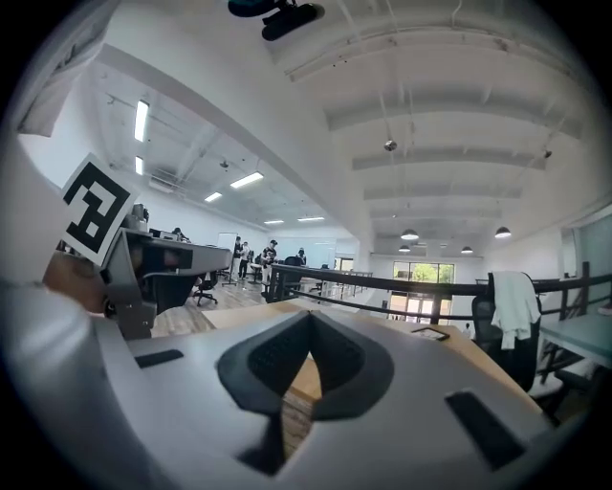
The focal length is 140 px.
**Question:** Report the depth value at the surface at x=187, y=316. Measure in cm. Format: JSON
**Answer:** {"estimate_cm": 157.9}

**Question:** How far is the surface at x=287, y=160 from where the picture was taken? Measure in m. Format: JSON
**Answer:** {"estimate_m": 1.583}

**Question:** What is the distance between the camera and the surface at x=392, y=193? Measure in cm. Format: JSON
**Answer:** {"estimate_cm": 378.0}

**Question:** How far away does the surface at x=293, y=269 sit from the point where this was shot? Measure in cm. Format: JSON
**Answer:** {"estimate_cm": 142.6}

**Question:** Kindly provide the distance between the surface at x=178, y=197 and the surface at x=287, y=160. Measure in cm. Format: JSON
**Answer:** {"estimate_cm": 521.7}

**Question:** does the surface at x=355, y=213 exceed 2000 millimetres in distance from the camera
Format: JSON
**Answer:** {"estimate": true}

